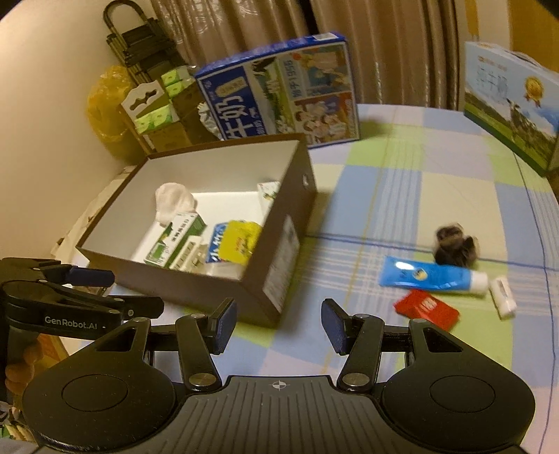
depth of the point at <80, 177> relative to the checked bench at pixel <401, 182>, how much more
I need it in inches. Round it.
35
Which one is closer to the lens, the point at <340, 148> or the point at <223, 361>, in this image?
point at <223, 361>
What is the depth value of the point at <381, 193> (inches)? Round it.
16
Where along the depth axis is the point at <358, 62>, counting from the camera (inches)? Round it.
48
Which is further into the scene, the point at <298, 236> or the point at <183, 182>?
point at <183, 182>
